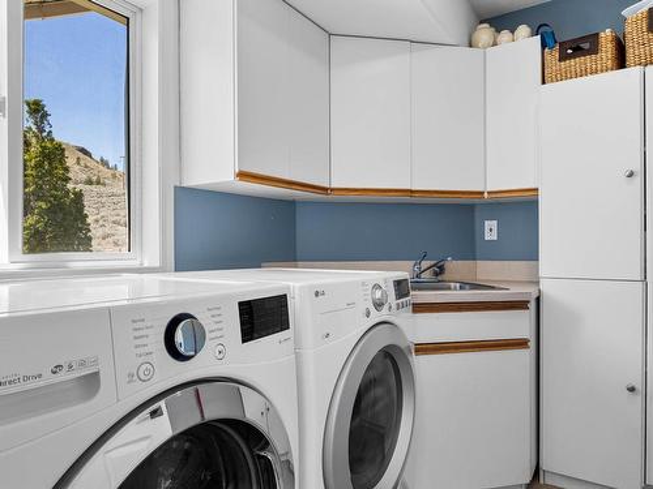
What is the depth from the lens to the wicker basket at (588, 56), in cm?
213.9
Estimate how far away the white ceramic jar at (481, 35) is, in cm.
252.5
